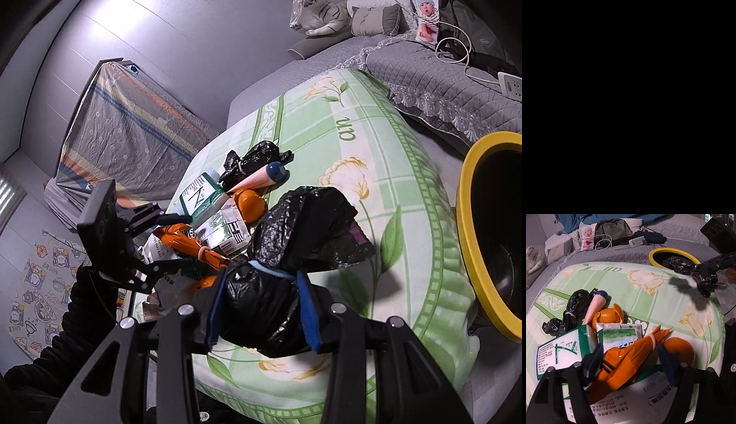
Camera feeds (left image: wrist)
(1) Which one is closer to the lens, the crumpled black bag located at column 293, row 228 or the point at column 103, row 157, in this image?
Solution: the crumpled black bag located at column 293, row 228
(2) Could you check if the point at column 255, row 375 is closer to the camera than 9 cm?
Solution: no
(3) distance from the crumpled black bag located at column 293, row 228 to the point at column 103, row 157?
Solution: 197.5 cm
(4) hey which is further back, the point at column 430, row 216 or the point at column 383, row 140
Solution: the point at column 383, row 140
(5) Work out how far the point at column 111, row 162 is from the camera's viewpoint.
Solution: 138.5 cm
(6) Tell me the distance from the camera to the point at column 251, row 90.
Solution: 146.1 cm
